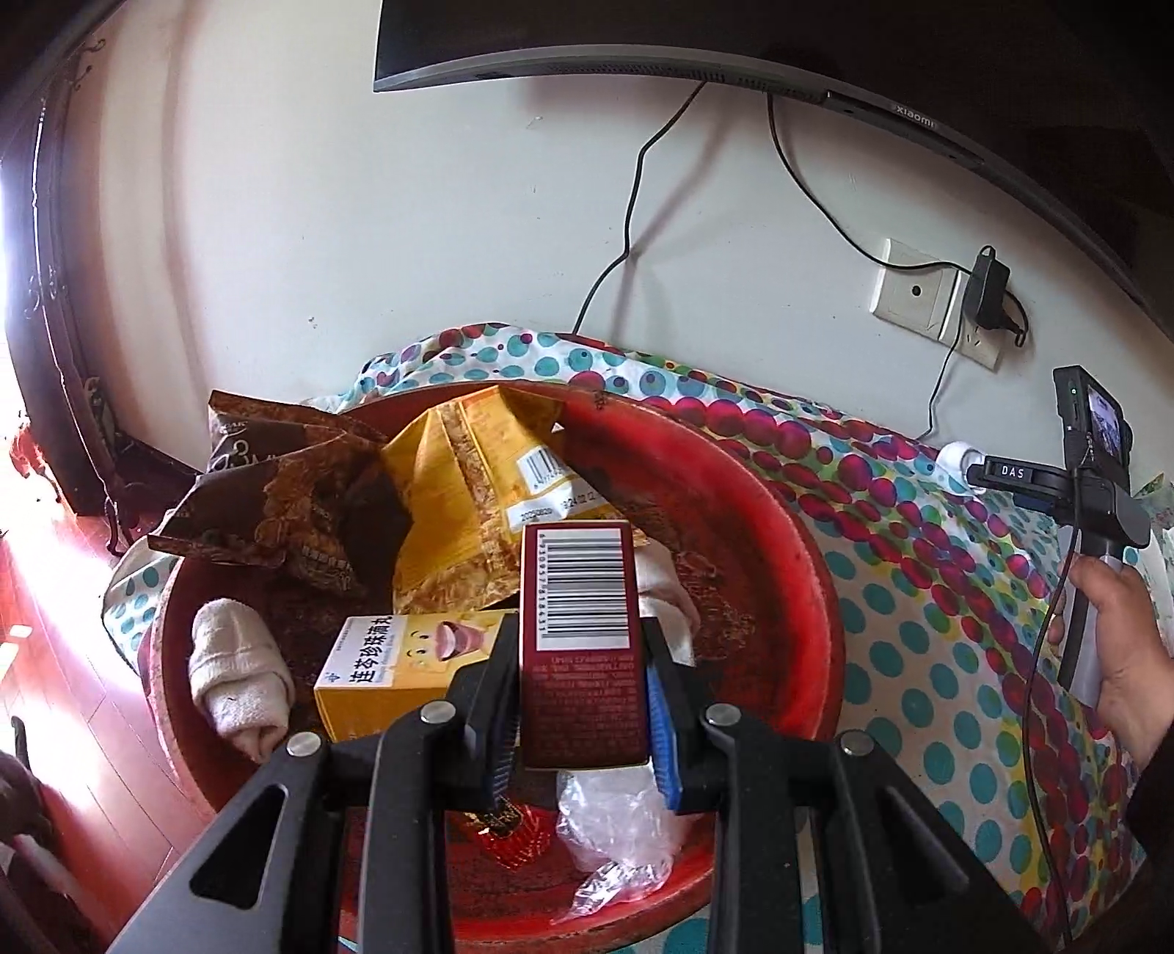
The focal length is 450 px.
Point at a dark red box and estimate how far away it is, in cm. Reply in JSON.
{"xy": [585, 704], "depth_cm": 9.3}
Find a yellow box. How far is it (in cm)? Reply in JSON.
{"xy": [385, 667], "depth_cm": 13.7}
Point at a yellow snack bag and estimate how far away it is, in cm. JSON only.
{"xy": [475, 468], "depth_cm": 21.1}
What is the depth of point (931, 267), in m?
0.298
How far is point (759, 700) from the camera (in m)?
0.181
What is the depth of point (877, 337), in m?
0.372
